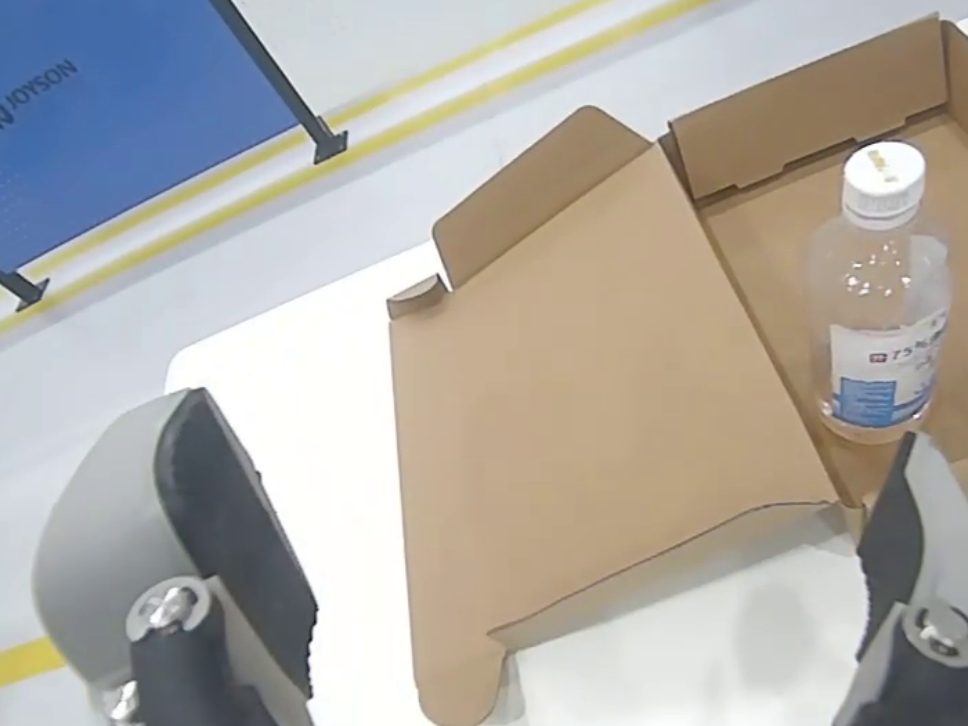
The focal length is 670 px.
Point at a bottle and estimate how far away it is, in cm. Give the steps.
Pixel: (878, 266)
Opposite edges: (808, 298), (951, 286)
Span in pixels = √((951 − 808)² + (298 − 286)²) = 144 px
Real span ≈ 6.0 cm
Depth = focal length × real span ÷ span in pixels = 670 × 6.0 ÷ 144 = 27.9 cm
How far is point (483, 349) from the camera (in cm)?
50.3
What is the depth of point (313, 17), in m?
2.14
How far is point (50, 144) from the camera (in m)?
2.27
